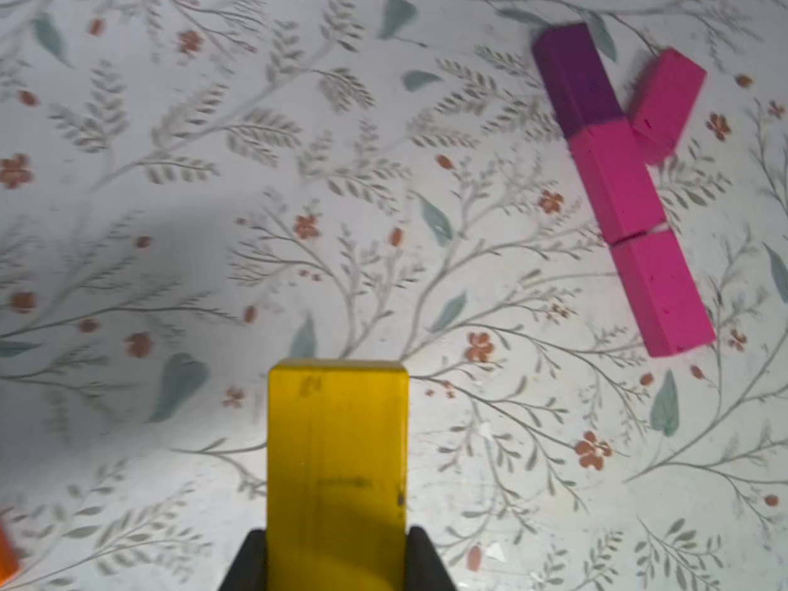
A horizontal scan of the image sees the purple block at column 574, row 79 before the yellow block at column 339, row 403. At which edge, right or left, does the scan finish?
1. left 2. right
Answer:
1
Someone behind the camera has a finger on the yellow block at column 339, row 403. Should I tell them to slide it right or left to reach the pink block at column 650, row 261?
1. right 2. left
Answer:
1
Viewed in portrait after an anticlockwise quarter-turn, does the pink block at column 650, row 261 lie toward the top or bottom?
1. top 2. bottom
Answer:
1
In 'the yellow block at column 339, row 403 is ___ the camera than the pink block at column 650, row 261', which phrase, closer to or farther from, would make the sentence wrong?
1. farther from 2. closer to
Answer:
1
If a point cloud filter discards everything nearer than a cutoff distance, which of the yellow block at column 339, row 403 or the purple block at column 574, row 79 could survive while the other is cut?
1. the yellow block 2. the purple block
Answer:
2
